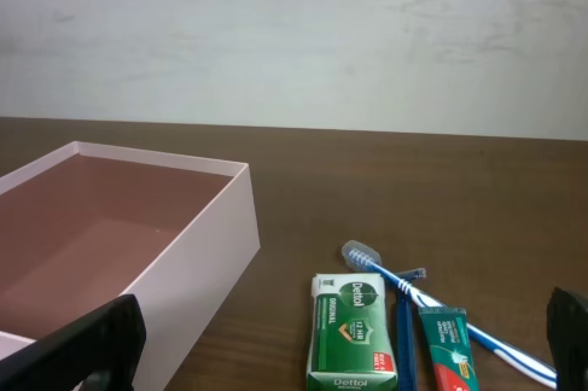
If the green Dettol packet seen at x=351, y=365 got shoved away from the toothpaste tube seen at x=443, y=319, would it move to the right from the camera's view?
no
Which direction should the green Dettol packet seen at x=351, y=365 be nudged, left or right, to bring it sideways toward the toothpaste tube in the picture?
right
